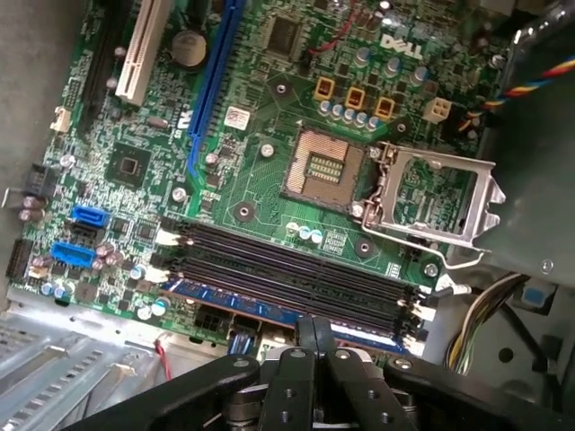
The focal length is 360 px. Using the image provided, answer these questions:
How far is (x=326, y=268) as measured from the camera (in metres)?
0.208

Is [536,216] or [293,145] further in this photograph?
[293,145]

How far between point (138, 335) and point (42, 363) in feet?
0.179

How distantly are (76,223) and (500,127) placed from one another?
25.7cm

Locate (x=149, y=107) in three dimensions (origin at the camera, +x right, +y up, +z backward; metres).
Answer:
(-0.080, 0.065, -0.204)

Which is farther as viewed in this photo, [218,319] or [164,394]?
[218,319]

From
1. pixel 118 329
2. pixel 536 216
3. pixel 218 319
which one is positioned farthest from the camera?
pixel 118 329

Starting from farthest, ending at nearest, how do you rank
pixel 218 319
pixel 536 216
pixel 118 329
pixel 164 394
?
pixel 118 329 > pixel 218 319 > pixel 536 216 > pixel 164 394

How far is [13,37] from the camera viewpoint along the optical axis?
0.165 metres

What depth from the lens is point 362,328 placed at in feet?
0.674

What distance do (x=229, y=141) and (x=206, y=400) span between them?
147mm

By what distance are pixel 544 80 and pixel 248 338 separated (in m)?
0.178

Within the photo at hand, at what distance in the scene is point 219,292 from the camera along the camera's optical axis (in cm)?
18.8

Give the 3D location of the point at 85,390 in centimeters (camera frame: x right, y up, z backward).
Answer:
(-9.5, -8.1, -16.5)

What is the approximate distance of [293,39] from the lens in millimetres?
207

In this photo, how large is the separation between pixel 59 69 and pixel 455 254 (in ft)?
0.829

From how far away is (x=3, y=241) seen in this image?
0.193 m

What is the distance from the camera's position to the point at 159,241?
18.8 centimetres

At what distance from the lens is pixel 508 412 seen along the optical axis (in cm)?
8.2

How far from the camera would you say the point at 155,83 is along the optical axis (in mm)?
204

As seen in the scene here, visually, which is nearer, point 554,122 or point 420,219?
point 554,122

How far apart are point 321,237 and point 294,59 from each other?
106 mm

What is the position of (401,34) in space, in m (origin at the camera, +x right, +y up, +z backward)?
(0.068, 0.111, -0.211)
